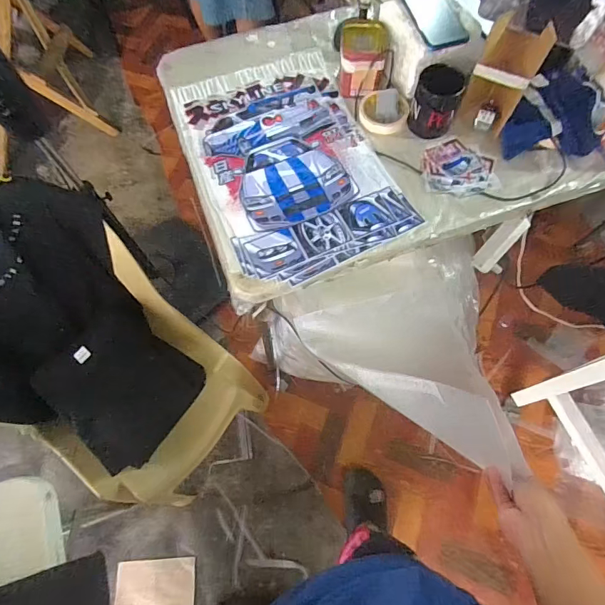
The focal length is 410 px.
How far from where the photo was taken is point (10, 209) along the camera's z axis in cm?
74.9

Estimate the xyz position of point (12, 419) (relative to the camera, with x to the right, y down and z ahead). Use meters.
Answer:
(-0.612, 0.248, 0.870)

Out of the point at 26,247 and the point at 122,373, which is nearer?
the point at 26,247

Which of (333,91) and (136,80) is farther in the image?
(136,80)

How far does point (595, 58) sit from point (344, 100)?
459 mm

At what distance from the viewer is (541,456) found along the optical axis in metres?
1.341

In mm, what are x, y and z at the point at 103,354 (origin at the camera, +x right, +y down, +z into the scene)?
(-436, 115, 902)

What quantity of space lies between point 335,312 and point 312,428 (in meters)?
0.720

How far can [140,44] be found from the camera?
2180 millimetres

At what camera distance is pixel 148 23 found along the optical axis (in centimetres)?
224.0

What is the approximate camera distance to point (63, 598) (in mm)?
562

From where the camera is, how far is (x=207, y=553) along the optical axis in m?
1.250

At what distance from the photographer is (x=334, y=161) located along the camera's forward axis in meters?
0.792

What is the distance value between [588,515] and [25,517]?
58.00 inches

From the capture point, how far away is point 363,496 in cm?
123.6

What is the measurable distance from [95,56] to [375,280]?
6.600 feet

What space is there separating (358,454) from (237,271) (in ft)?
2.989

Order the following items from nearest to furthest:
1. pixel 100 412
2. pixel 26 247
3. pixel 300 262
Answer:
pixel 300 262 → pixel 26 247 → pixel 100 412

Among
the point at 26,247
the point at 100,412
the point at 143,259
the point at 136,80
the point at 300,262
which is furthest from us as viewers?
the point at 136,80

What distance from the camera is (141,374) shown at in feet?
2.994

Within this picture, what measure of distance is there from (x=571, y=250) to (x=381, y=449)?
113.0cm

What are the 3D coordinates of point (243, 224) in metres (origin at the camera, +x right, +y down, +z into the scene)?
(-0.104, -0.138, 0.727)

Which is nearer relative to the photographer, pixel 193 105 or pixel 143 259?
pixel 193 105
